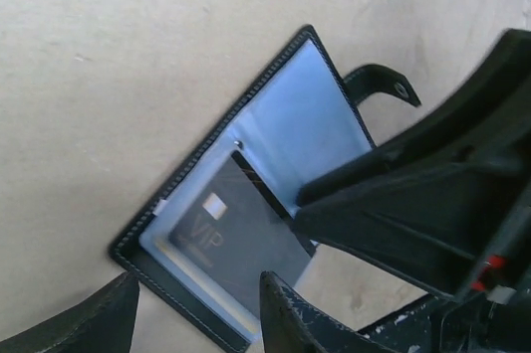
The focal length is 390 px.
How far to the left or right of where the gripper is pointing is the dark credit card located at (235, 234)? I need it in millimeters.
17mm right, roughly.

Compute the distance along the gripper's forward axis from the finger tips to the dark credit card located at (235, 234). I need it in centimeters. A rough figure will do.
Roughly 4cm.

